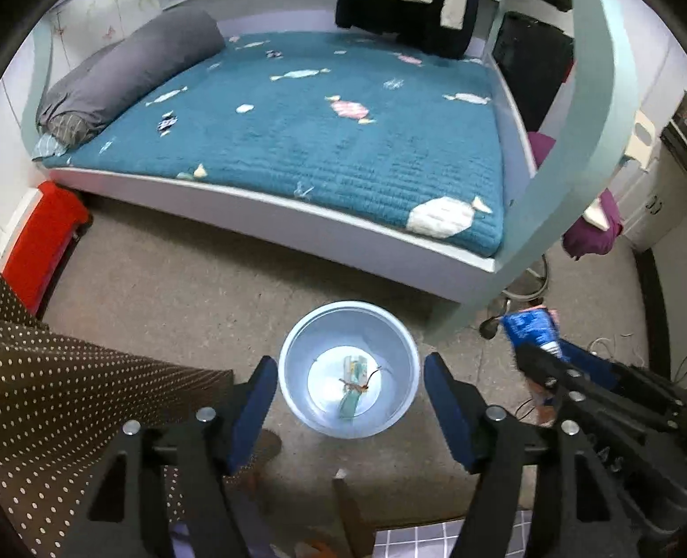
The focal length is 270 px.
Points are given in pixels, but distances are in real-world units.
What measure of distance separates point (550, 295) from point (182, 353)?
1.28 m

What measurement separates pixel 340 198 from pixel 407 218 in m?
0.10

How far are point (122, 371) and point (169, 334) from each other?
0.56 m

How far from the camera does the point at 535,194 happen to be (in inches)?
11.25

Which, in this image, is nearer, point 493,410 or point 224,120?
point 493,410

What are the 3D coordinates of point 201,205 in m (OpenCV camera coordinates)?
(-0.301, -0.158, 0.508)

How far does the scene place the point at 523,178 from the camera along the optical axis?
0.36m

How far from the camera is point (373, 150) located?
1.458 feet

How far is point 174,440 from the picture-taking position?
0.06m

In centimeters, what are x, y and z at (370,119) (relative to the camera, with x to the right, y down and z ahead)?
(5.4, -33.4, 50.0)

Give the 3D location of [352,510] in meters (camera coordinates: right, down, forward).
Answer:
(0.013, 0.444, 0.384)

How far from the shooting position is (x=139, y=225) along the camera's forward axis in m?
0.90

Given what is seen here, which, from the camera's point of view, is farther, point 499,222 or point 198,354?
point 198,354

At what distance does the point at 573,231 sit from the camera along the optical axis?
382 mm

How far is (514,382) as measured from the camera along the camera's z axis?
0.68 meters

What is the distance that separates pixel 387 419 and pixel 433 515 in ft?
1.49

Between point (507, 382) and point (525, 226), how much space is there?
1.962 feet

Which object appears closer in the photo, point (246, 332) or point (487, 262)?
point (487, 262)

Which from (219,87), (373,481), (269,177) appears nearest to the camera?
(269,177)

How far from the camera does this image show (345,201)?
0.40 meters

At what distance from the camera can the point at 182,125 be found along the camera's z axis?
52.6 centimetres

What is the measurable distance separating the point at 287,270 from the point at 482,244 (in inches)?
23.38

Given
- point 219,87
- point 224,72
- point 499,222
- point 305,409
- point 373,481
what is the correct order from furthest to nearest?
point 224,72
point 219,87
point 373,481
point 305,409
point 499,222
